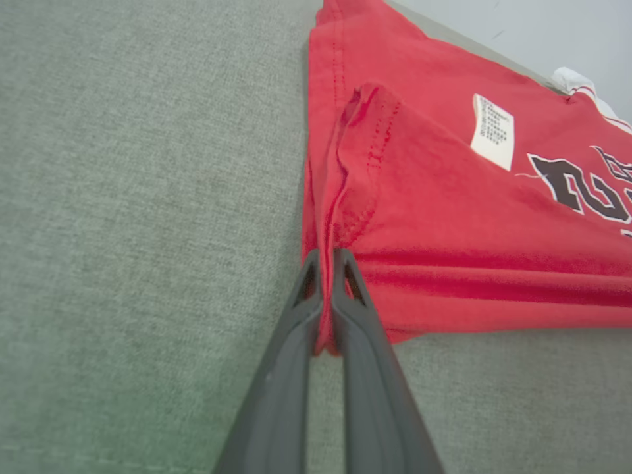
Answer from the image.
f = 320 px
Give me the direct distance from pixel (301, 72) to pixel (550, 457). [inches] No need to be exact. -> 8
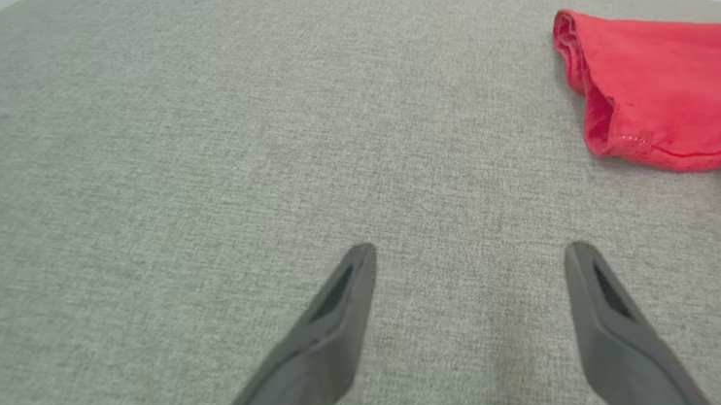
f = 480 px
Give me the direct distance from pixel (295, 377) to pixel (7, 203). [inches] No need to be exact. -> 6
